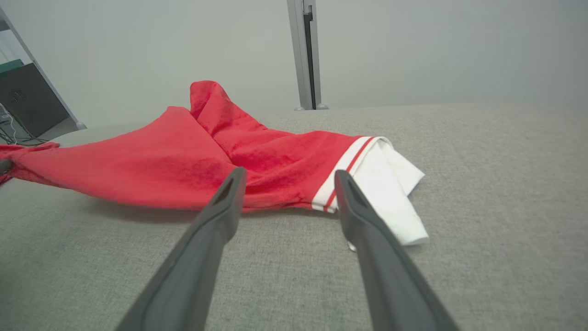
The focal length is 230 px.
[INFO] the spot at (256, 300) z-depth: 15cm.
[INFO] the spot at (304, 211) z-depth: 20cm.
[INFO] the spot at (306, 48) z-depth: 61cm.
